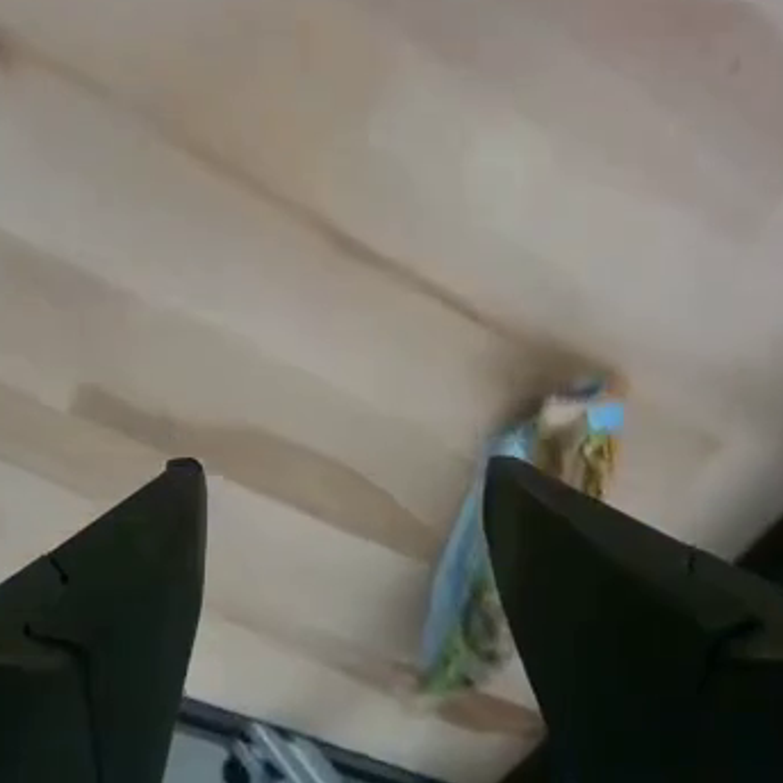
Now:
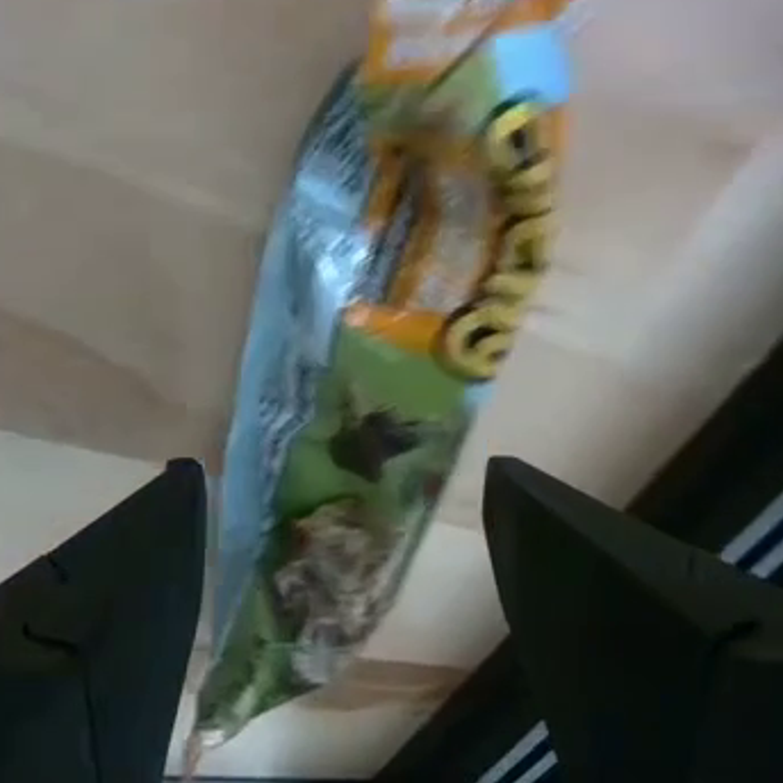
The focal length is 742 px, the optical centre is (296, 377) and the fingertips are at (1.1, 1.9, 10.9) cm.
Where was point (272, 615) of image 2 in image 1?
[463, 642]
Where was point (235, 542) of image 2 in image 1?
[444, 605]
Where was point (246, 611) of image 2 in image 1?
[447, 643]
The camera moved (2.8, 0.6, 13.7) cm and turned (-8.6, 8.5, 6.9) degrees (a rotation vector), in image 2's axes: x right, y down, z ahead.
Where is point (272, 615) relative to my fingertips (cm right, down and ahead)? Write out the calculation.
Match in image 1: (463, 642)
Lens distortion: small
With the camera's turn undone = (463, 642) rotated by (8.6, -8.5, -6.9) degrees = (368, 503)
Parallax in y = 503 - 615 = -112 px
Pixels from centre = 503 - 377 = 126 px
Depth = (focal length * move down - pixels from centre * move ahead) / parallax = (742 * 0.6 - 126 * 13.7) / (-112) = (445.2 - 1726.2) / (-112) = -1281 / (-112) = 11.4 cm
Right of the camera = (x - centre x) * depth / focal length = (272 - 296) * 11.4 / 742 = -0.4 cm
Down from the camera = (y - centre y) * depth / focal length = (615 - 377) * 11.4 / 742 = 3.7 cm
Offset = (right, down, depth) - fingertips = (-0.4, 3.7, 11.4) - (1.1, 1.9, 10.9) = (-1.5, 1.8, 0.5) cm
Between the fingers? no
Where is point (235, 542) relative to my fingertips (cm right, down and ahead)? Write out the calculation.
Match in image 1: (444, 605)
Lens distortion: small
With the camera's turn undone = (444, 605) rotated by (8.6, -8.5, -6.9) degrees = (348, 473)
Parallax in x = 348 - 235 = 113 px
Pixels from centre = 348 - 296 = 52 px
Depth = (focal length * move right - pixels from centre * move ahead) / parallax = (742 * 2.8 - 52 * 13.7) / 113 = (2077.6 - 712.4) / 113 = 1365.2 / 113 = 12.1 cm
Right of the camera = (x - centre x) * depth / focal length = (235 - 296) * 12.1 / 742 = -1.0 cm
Down from the camera = (y - centre y) * depth / focal length = (542 - 377) * 12.1 / 742 = 2.7 cm
Offset = (right, down, depth) - fingertips = (-1.0, 2.7, 12.1) - (1.1, 1.9, 10.9) = (-2.1, 0.8, 1.2) cm
Between the fingers? maybe
